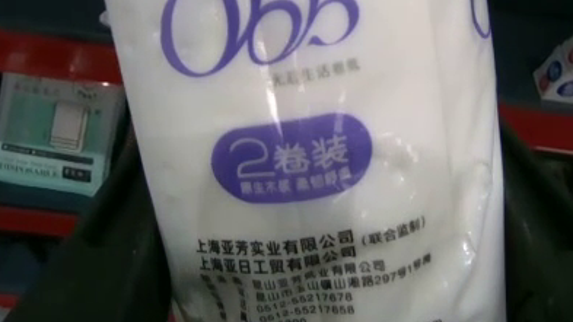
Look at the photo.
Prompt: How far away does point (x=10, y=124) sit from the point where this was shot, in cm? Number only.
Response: 73

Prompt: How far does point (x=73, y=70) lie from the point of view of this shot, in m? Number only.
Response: 0.43

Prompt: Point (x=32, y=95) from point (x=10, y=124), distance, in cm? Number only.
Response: 6

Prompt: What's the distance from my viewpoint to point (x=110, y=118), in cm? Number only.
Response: 76

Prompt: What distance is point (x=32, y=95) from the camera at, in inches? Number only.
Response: 29

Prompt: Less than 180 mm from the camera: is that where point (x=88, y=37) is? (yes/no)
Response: no

